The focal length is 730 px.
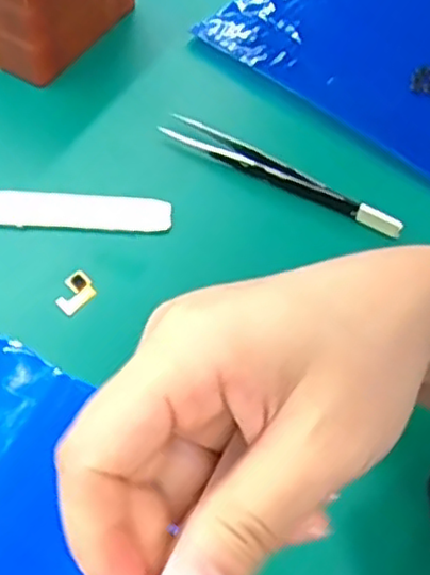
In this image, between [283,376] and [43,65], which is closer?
[283,376]

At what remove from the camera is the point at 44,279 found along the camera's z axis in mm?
324

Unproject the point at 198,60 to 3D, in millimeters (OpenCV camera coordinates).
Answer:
(-9, -128, 404)

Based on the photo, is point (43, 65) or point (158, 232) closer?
point (158, 232)

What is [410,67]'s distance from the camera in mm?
402

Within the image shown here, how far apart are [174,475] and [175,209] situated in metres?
0.169

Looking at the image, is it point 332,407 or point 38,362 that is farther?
point 38,362

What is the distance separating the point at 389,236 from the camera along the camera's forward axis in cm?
34.0

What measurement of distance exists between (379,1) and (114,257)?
0.232 meters

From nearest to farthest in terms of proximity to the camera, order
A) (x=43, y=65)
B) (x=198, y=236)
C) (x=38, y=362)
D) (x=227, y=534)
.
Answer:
(x=227, y=534), (x=38, y=362), (x=198, y=236), (x=43, y=65)

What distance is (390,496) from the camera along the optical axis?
0.281 meters

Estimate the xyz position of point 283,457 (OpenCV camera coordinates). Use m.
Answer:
(0.016, 0.040, 0.172)

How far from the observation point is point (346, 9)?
0.421 metres

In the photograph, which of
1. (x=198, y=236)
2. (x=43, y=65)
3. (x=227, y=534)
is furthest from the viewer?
(x=43, y=65)

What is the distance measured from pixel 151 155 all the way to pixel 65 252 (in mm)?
70

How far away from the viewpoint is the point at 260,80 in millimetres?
388

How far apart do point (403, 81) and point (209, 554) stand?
309 millimetres

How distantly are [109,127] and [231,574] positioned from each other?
26.7 centimetres

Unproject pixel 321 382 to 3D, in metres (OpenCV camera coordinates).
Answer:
(0.026, 0.023, 0.176)

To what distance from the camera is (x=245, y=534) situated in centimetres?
16.6

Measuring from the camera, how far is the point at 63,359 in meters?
0.305

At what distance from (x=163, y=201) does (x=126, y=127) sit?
5.7 cm

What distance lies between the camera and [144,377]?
172 mm
